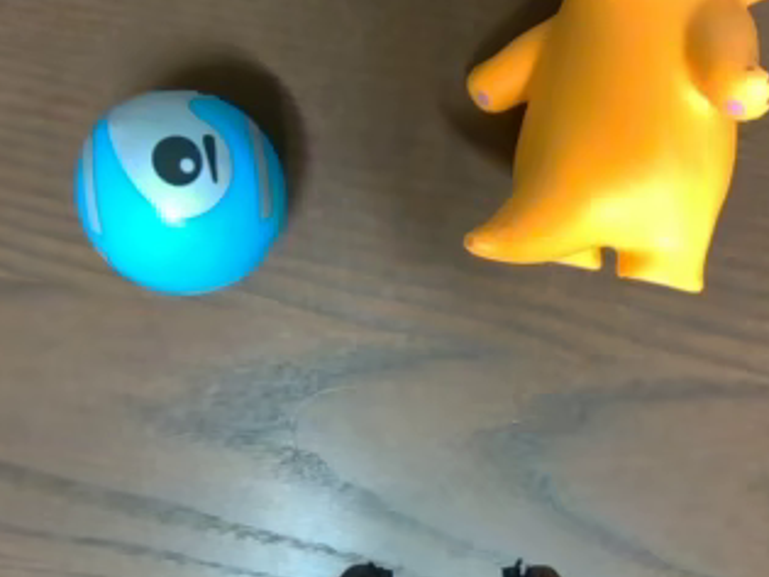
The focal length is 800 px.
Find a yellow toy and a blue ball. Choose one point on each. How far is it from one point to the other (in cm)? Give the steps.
Yellow toy: pixel (638, 79), depth ≈ 20.8 cm
Blue ball: pixel (181, 194), depth ≈ 20.8 cm
Offset in the image plane ≈ 12.3 cm
Depth offset = 20.8 - 20.8 = 0.0 cm
Straight-line distance = √(offset in the image plane² + depth offset²) = √(12.3² + 0.0²) = 12.3 cm
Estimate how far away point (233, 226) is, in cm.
21.6
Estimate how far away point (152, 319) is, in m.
0.268
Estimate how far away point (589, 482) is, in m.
0.279
